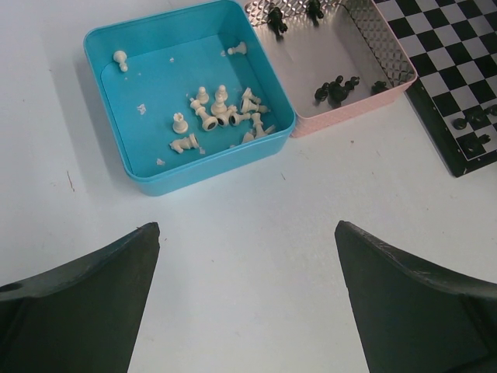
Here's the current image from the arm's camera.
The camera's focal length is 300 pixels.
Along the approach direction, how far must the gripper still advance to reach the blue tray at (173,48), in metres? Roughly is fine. Approx. 0.31 metres
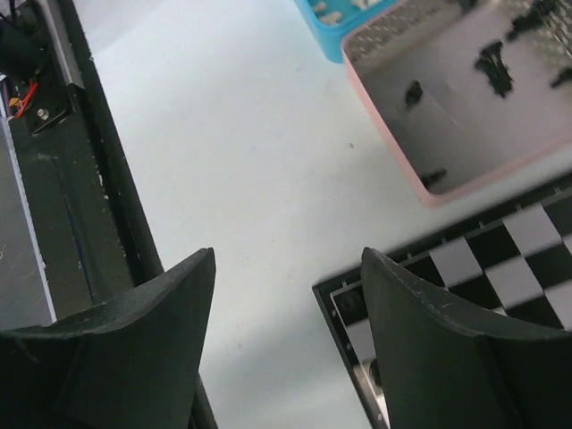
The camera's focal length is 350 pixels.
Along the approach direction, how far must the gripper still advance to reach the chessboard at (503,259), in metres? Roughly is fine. Approx. 0.07 metres
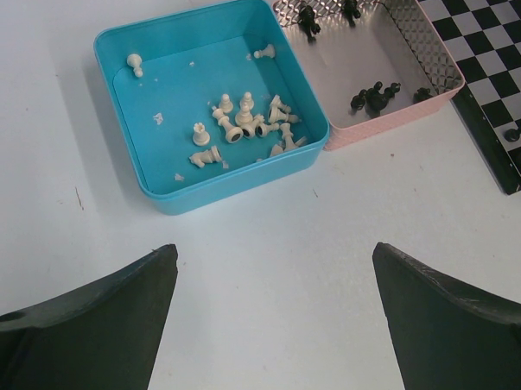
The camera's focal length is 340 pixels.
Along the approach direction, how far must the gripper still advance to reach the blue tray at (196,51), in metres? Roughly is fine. Approx. 0.31 metres
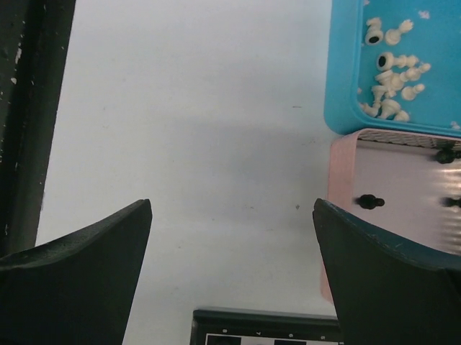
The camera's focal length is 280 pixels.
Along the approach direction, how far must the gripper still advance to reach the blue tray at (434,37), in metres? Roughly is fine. Approx. 0.24 metres
